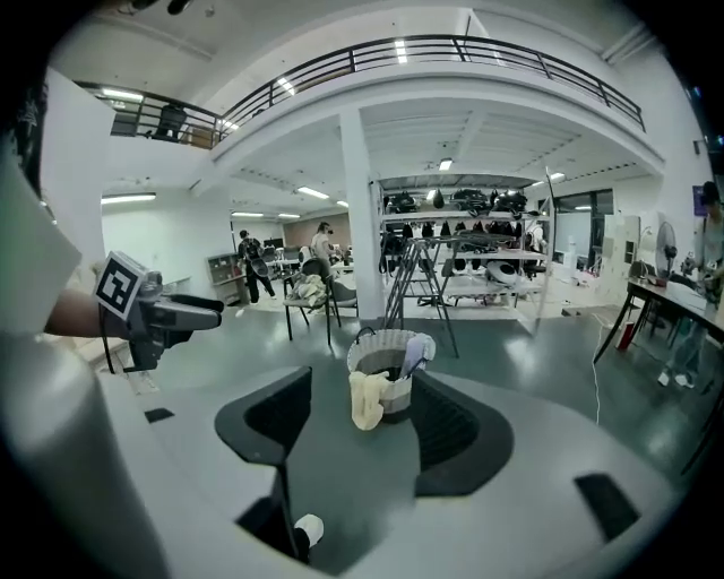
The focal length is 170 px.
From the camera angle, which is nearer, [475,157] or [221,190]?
[475,157]

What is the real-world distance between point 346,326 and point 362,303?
12.33 inches

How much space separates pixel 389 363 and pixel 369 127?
3.004 m

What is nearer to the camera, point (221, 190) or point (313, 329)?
point (313, 329)

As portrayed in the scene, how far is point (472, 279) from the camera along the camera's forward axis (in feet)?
6.510

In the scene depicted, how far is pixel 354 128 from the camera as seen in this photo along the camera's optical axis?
4.564 feet

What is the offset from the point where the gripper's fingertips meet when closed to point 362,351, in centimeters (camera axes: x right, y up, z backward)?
(0.9, -33.1, -86.4)

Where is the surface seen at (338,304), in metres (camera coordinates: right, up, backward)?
(-0.293, -0.236, -2.129)

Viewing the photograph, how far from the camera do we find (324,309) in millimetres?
2403

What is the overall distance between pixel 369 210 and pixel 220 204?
4.059 m

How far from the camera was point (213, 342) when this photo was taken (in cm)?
169.2

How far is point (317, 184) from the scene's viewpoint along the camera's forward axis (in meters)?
4.215

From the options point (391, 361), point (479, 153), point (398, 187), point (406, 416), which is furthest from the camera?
point (479, 153)

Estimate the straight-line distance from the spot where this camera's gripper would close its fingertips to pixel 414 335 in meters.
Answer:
0.933

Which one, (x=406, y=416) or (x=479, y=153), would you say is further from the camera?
(x=479, y=153)

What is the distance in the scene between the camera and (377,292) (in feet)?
6.174

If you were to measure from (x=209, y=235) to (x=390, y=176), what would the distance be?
405.0cm

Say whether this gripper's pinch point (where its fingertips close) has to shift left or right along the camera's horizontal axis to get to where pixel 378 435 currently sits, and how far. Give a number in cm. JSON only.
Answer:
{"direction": "right", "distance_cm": 9.2}

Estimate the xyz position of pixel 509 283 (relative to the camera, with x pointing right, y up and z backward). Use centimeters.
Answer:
(161.8, 3.0, -153.9)

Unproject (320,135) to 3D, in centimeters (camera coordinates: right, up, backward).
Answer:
(-62.6, 228.3, -205.4)

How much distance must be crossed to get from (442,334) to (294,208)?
572.9 centimetres

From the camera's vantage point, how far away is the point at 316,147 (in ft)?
7.873

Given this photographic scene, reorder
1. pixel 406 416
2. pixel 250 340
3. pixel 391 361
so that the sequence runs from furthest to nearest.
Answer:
pixel 250 340 > pixel 391 361 > pixel 406 416

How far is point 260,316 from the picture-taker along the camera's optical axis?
237.8 centimetres

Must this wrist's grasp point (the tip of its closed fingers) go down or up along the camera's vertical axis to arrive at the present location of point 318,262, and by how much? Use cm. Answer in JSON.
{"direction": "up", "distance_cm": 29.6}

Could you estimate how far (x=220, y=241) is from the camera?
3.327 metres

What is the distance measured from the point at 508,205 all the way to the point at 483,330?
4.470 ft
